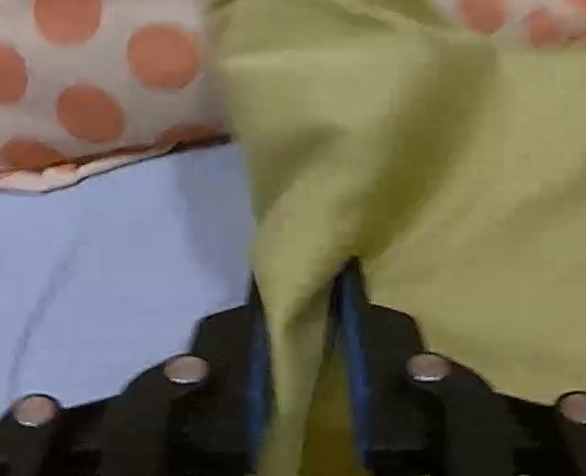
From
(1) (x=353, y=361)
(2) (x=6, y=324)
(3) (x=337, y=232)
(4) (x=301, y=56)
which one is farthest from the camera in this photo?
(2) (x=6, y=324)

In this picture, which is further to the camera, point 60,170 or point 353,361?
point 60,170

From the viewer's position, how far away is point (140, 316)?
0.581 feet

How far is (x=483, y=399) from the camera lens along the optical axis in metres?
0.073

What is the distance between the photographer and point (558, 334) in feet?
0.427

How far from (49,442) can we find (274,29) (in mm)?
139

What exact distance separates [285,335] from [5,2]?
17.0 cm

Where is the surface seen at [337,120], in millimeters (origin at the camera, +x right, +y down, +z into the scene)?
(12, -31, 130)

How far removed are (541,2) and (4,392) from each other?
0.966 ft

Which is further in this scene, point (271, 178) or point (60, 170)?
point (60, 170)

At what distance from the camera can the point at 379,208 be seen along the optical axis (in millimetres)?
131

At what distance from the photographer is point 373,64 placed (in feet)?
0.457

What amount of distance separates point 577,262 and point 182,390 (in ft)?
0.417

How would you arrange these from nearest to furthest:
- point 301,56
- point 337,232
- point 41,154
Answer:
point 337,232 → point 301,56 → point 41,154

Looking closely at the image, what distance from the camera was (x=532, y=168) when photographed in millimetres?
153

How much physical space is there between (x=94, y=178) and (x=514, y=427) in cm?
19.0

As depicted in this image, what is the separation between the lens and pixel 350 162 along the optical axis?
0.412ft

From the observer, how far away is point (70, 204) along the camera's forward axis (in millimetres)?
199

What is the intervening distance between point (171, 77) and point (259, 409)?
145mm

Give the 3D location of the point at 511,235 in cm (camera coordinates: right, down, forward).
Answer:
(6.8, 0.1, 14.6)

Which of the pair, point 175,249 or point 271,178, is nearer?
point 271,178

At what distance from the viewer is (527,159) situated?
154 millimetres

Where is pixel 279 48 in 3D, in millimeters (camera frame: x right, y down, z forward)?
(-5, -61, 153)
